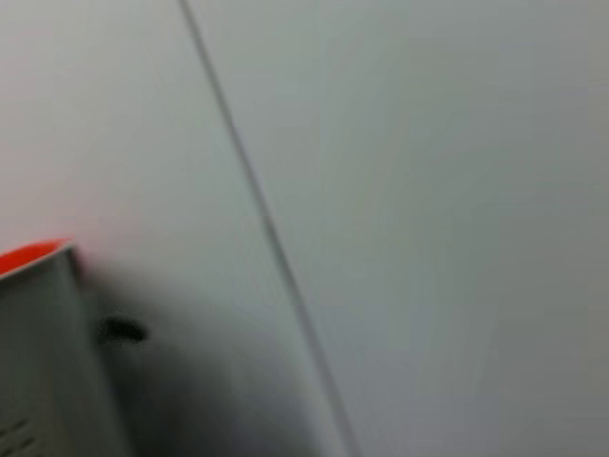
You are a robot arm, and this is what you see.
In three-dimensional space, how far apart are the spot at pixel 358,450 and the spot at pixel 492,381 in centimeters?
Just about 11.9 cm.
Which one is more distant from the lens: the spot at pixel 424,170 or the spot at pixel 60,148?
I'd go with the spot at pixel 60,148.
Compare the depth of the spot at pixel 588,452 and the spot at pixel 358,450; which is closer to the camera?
The spot at pixel 588,452, it seems.
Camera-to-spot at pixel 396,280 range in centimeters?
The camera is 48.9 cm from the spot at pixel 396,280.
